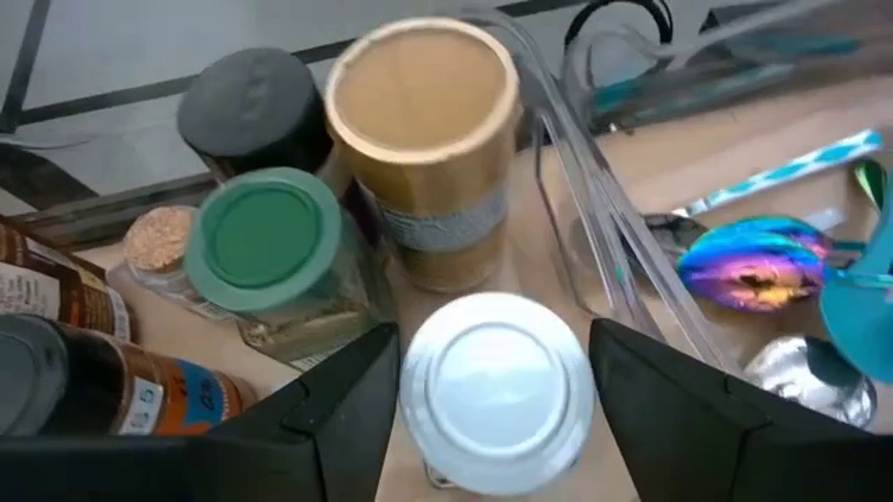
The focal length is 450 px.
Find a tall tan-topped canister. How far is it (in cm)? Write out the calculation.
Position in the image: (422, 103)
Opposite edges: (339, 155), (512, 155)
Apparent size = 512 - 339 = 173 px
True size ≈ 5.3 cm
Depth = focal length × true size / apparent size = 450 × 5.3 / 173 = 13.8 cm
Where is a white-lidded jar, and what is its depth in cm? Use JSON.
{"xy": [496, 379], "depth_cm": 10.0}
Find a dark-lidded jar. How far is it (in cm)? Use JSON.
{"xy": [253, 98], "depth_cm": 13.7}
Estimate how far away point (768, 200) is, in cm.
23.5
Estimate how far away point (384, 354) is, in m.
0.088
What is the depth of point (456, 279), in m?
0.203
